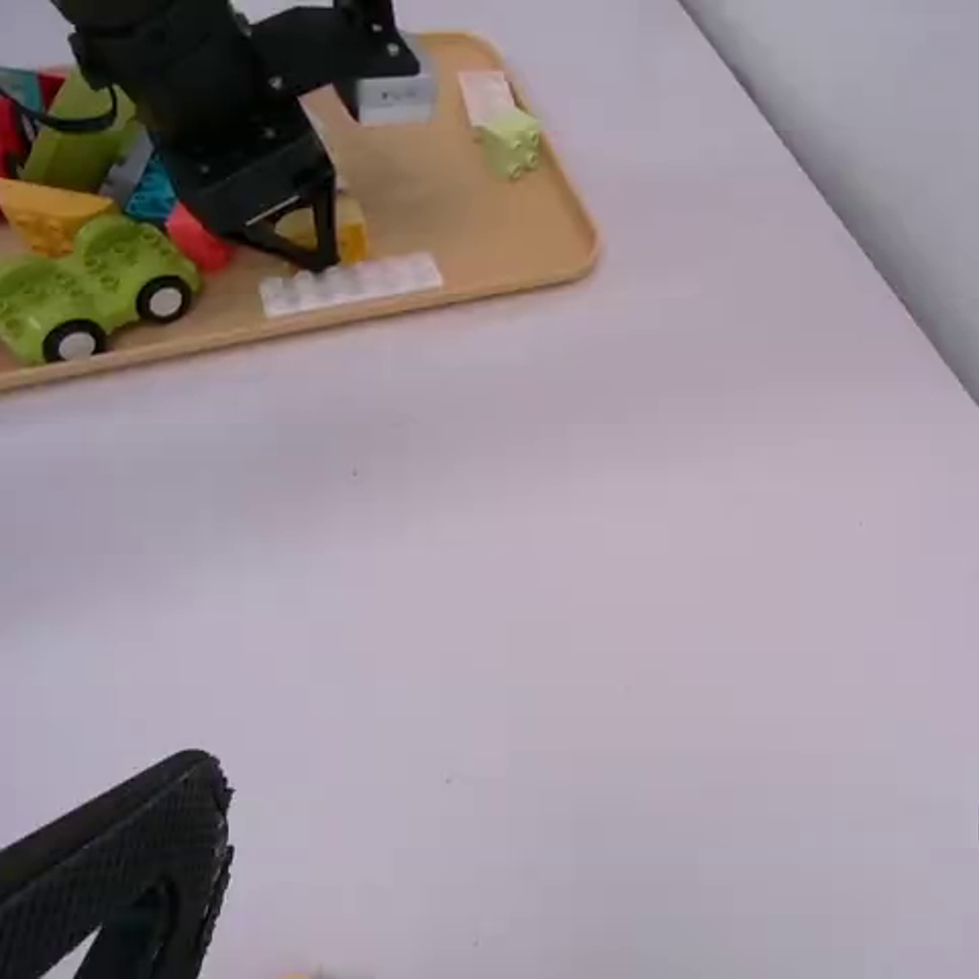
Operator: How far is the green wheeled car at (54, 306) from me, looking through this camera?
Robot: 38.8 cm
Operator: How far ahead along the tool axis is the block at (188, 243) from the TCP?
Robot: 37.3 cm
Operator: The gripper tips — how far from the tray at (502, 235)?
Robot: 44.5 cm
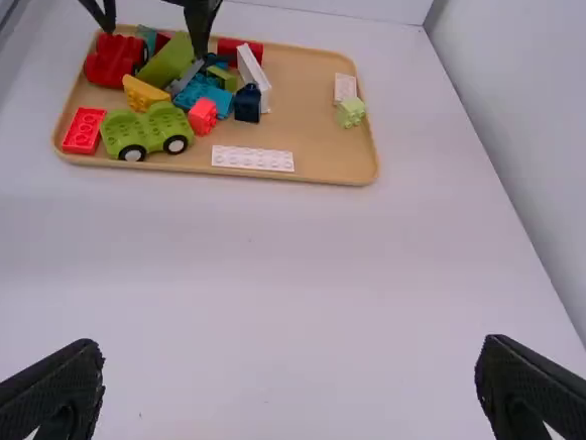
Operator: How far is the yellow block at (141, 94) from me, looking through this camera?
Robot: 46.3 cm
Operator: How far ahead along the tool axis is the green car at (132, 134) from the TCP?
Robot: 35.5 cm
